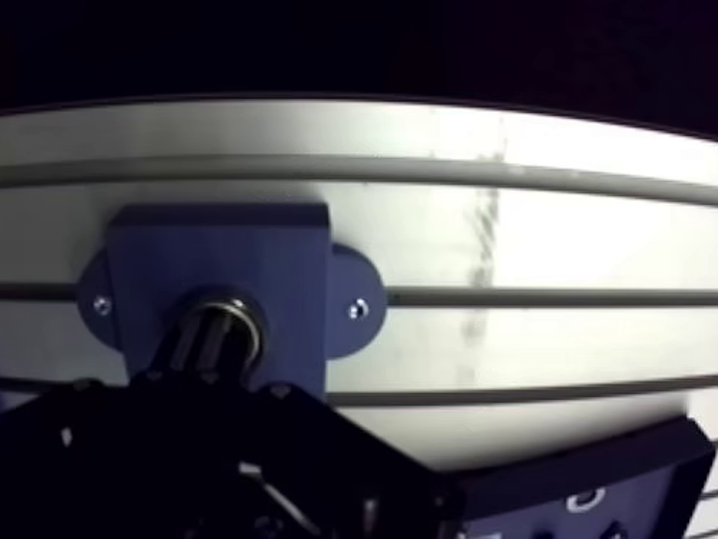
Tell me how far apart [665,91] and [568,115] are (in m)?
1.110

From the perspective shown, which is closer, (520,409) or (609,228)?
(609,228)

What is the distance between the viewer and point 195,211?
0.182m

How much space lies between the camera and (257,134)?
0.596ft

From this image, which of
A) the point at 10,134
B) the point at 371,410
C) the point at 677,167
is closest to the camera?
the point at 10,134

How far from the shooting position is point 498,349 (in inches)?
8.90

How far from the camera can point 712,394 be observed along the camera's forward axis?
256 mm

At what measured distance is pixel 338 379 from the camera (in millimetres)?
225

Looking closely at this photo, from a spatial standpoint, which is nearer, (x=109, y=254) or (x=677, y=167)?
(x=109, y=254)

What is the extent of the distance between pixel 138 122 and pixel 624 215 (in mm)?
189

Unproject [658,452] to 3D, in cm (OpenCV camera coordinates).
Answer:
(15.5, 9.1, 23.9)

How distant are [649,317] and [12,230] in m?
0.278

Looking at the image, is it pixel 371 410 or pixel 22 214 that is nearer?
pixel 22 214

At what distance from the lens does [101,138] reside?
0.176 metres

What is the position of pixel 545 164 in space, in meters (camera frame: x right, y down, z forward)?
(0.070, -0.039, 0.195)

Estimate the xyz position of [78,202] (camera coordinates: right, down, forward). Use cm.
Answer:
(-10.4, -2.6, 18.6)

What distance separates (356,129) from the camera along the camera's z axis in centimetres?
18.4

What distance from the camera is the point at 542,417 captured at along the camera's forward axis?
0.810 feet

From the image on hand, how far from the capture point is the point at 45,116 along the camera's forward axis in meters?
0.170

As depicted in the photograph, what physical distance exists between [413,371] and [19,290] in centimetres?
17.3

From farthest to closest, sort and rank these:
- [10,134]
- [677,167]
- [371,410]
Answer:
[371,410], [677,167], [10,134]

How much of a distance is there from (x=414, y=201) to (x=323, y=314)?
52 millimetres

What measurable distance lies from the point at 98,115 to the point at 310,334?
10.9cm
